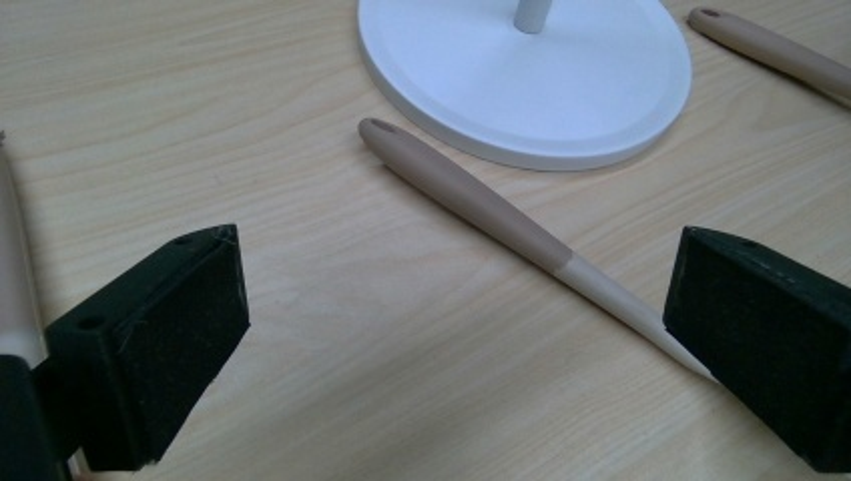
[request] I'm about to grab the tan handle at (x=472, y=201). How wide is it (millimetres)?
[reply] 18 mm
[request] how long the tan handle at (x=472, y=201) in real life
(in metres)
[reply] 0.115 m
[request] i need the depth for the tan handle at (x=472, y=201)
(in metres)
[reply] 0.199 m
